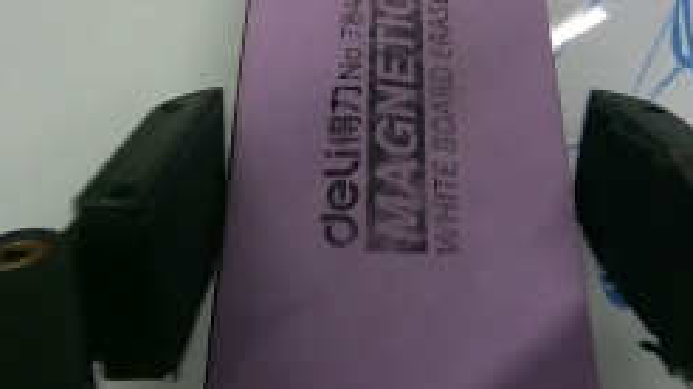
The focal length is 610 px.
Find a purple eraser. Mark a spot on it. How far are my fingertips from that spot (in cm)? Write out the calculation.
Where the fingertips would meet: at (398, 154), depth ~ 11.4 cm
Purple eraser: at (401, 331), depth ~ 7.5 cm
Ahead = object depth - fingertip depth = 7.5 - 11.4 = -3.9 cm
Right of the fingertips ~ -0.3 cm
Down from the fingertips ~ 1.9 cm
Distance = sqrt(ahead**2 + right**2 + down**2) = sqrt((-3.9)**2 + (-0.3)**2 + 1.9**2) = 4.3 cm
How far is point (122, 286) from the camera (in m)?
0.068
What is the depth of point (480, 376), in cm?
7.3
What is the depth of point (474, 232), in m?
0.079
